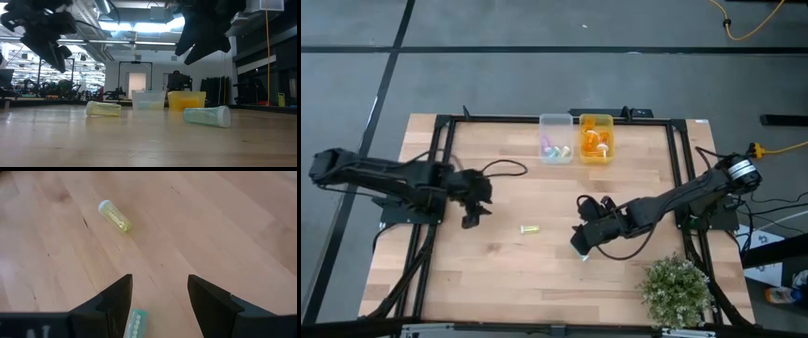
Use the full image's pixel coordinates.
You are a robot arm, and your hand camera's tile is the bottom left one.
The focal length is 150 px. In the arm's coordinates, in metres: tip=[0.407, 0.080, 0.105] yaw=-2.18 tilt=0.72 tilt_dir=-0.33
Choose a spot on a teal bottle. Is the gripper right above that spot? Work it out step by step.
Teal bottle: pixel (135, 324)
Going straight down, the gripper lands at: (176, 292)
Error right in the picture ≈ -0.054 m
Error up in the picture ≈ -0.041 m
Picture right, in the arm's axes = (cos(yaw), sin(yaw)) = (cos(-2.18), sin(-2.18)) = (-0.572, -0.820)
Picture up, in the arm's axes = (-sin(yaw), cos(yaw)) = (0.820, -0.572)
Move = error right × picture right + error up × picture up = -0.054 × (-0.572, -0.820) + (-0.041) × (0.820, -0.572) = (-0.003, 0.068) m
New position = tip + move = (0.407, 0.080) + (-0.003, 0.068) = (0.404, 0.148) m
Distance to move = √((-0.003)² + 0.068²) = 0.068 m
Lined up (within 0.02 m)? 0.068 ≥ 0.02, so no
